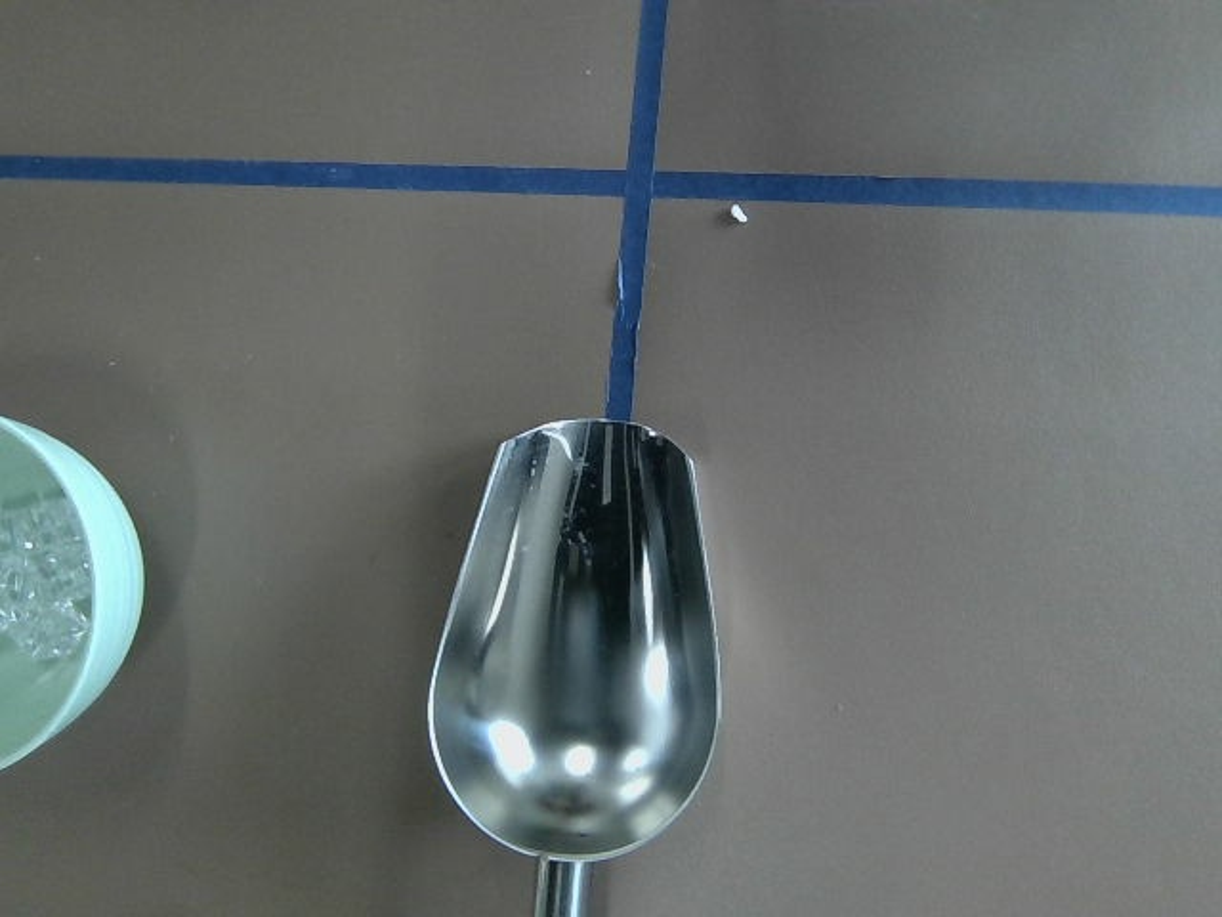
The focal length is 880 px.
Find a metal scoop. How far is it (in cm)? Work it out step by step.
Position in the image: (575, 698)
Edge pixels: (434, 668), (716, 668)
Size in pixels = 716 − 434 = 282 px
Actual size ≈ 9.6 cm
Depth = focal length × actual size ÷ size in pixels = 880 × 9.6 ÷ 282 = 30.0 cm
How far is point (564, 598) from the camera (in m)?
0.309
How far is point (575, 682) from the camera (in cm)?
30.5
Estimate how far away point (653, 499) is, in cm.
31.2
